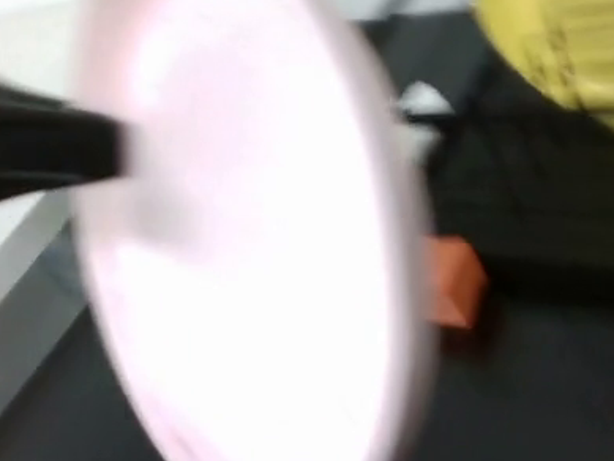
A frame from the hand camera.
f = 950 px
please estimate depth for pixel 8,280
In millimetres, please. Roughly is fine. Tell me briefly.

832 millimetres from the camera.

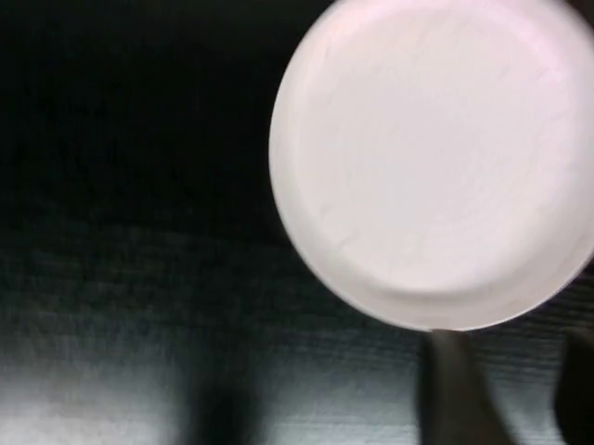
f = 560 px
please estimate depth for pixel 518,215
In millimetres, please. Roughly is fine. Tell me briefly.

311 millimetres from the camera.

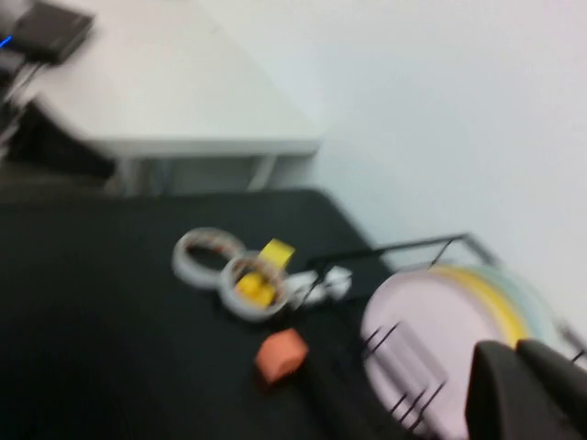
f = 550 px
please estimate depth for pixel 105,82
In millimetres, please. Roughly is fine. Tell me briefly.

932 millimetres from the camera.

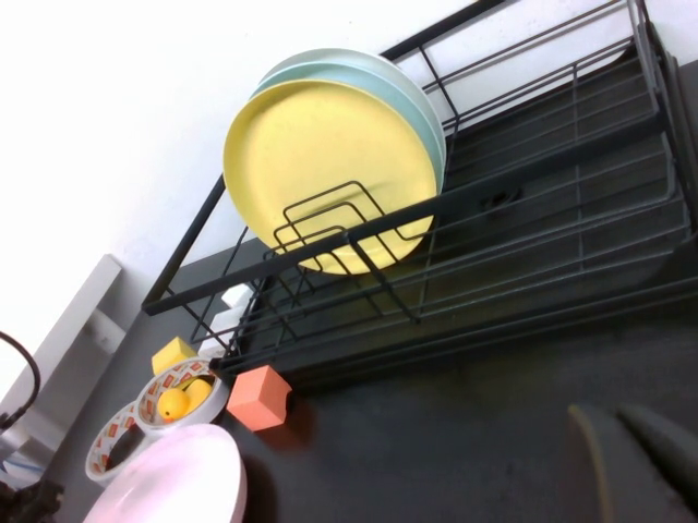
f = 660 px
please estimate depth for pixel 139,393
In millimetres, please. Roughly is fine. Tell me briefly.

702 millimetres from the camera.

